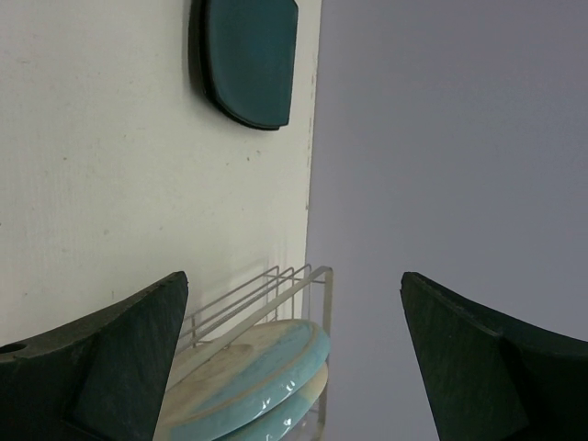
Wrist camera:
<question>Can you see whether the spot at x=152, y=205 or the spot at x=67, y=276 is farther from the camera? Use a full sentence.</question>
<answer>Between the spot at x=152, y=205 and the spot at x=67, y=276, the more distant from the lens is the spot at x=152, y=205.</answer>
<question>Can you see whether the spot at x=229, y=62 or the spot at x=52, y=81 is farther from the camera? Use a full sentence.</question>
<answer>Between the spot at x=229, y=62 and the spot at x=52, y=81, the more distant from the lens is the spot at x=229, y=62.</answer>
<question>Can you see whether the spot at x=548, y=111 or the spot at x=223, y=375 is farther from the camera? Use a full sentence.</question>
<answer>Between the spot at x=548, y=111 and the spot at x=223, y=375, the more distant from the lens is the spot at x=548, y=111.</answer>
<question>Between the spot at x=548, y=111 and the spot at x=67, y=276, what's the distance? Use a full sentence.</question>
<answer>The direct distance between the spot at x=548, y=111 and the spot at x=67, y=276 works out to 615 mm.</answer>
